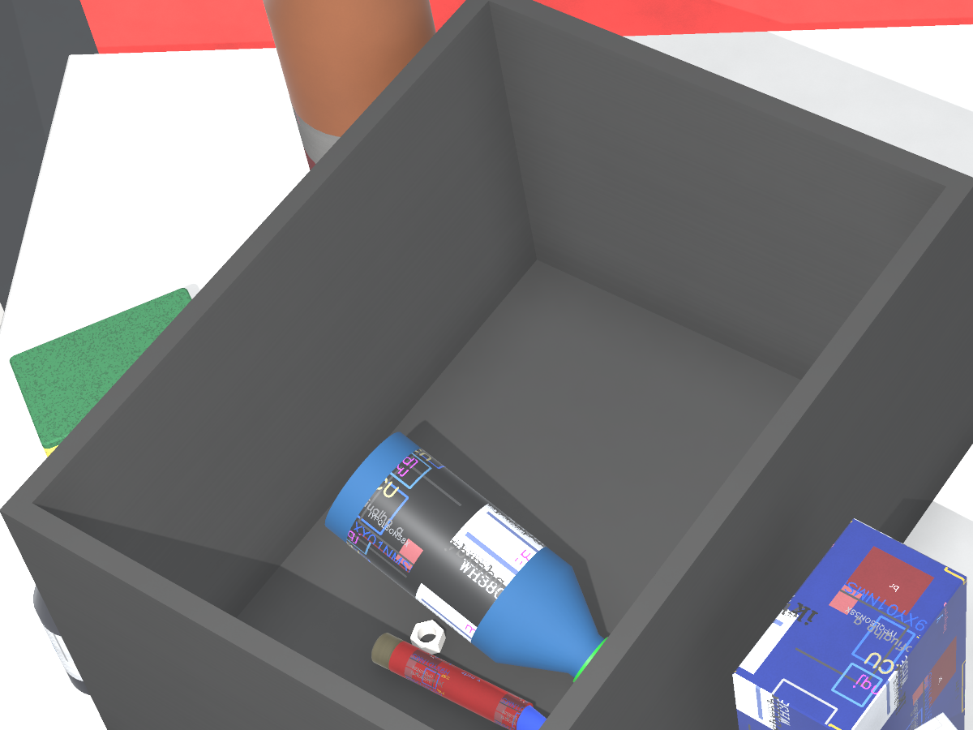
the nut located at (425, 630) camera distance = 1.43 meters
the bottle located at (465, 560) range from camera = 1.37 meters
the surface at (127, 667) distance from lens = 1.31 meters
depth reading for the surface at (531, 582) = 1.36 meters
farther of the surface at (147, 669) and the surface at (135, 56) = the surface at (135, 56)
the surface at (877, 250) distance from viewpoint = 1.36 meters
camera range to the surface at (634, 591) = 1.43 meters
